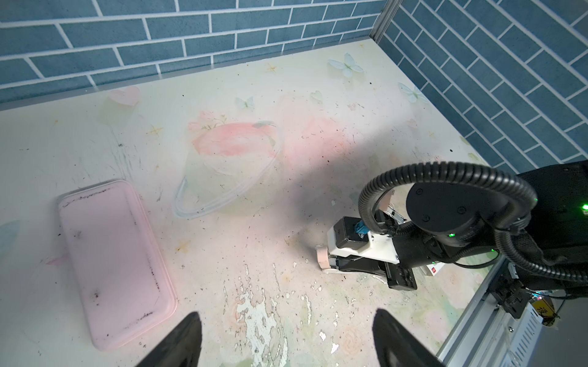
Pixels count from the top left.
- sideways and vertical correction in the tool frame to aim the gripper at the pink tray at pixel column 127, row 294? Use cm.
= left by 19.9 and down by 13.0
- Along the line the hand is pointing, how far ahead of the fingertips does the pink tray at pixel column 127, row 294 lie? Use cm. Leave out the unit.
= 12.5
